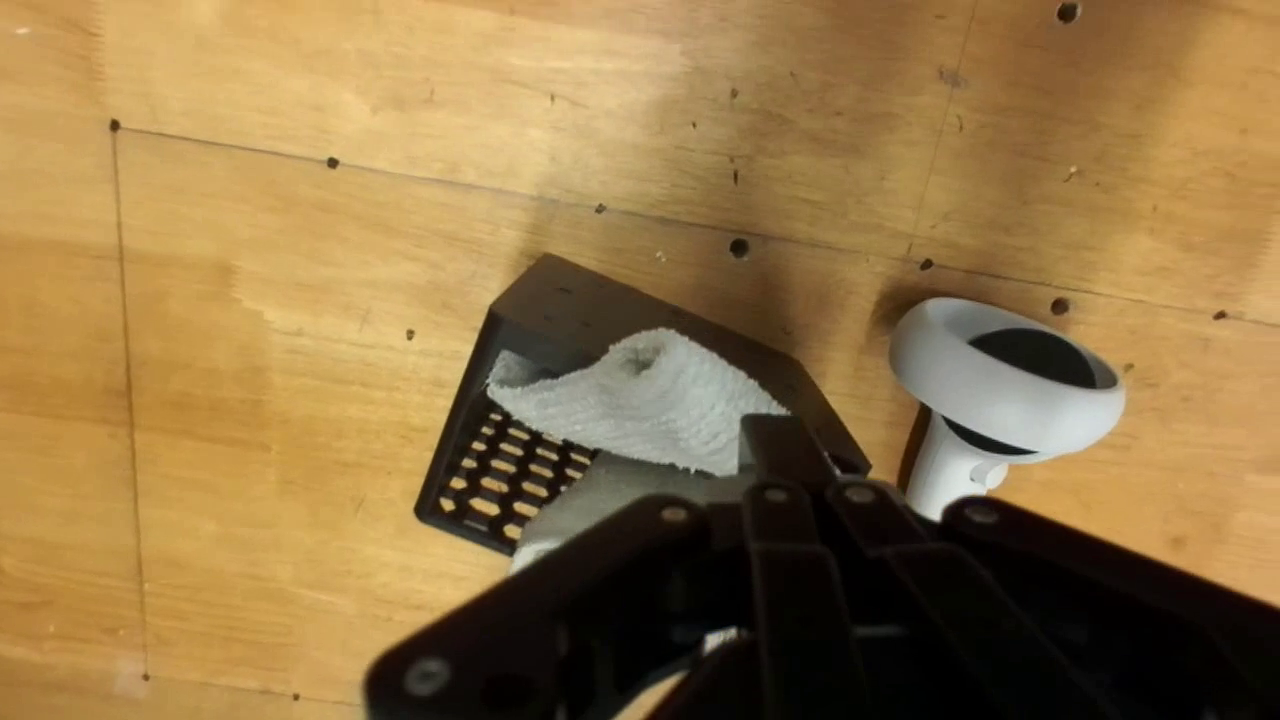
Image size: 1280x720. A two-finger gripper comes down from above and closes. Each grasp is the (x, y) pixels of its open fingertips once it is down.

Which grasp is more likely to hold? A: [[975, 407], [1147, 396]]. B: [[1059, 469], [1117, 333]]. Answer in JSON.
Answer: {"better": "B", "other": "finger_hits_object"}

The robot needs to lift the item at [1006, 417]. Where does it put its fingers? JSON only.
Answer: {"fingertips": [[974, 466], [1062, 319]]}

